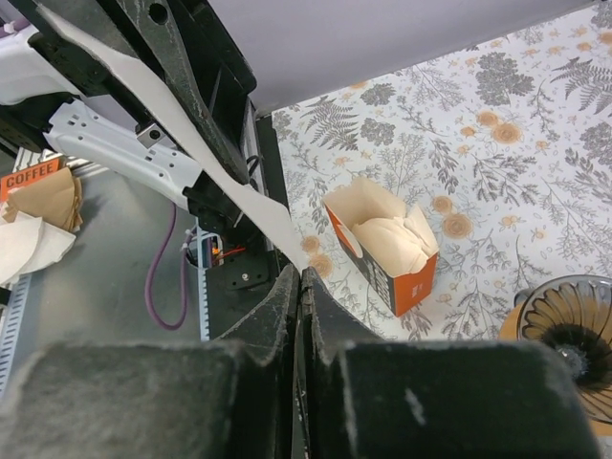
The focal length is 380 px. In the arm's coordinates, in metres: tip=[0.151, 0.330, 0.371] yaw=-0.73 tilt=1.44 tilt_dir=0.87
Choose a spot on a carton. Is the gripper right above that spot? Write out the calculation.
Carton: pixel (361, 201)
Where the gripper would land: (374, 397)
Error right in the image ≈ 0.016 m (measured parallel to the ground, though from here the point appears left of the landing spot)
Error up in the image ≈ 0.220 m
Image right, in the arm's axes = (cos(yaw), sin(yaw)) = (cos(-0.73), sin(-0.73)) = (0.745, -0.667)
Image up, in the arm's axes = (-sin(yaw), cos(yaw)) = (0.667, 0.745)
Move = error right × image right + error up × image up = 0.016 × (0.745, -0.667) + 0.220 × (0.667, 0.745) = (0.159, 0.153) m
New position = tip + move = (0.151, 0.330) + (0.159, 0.153) = (0.310, 0.483) m
Length of the move = √(0.159² + 0.153²) = 0.221 m
Lined up (within 0.02 m)? 0.221 ≥ 0.02, so no
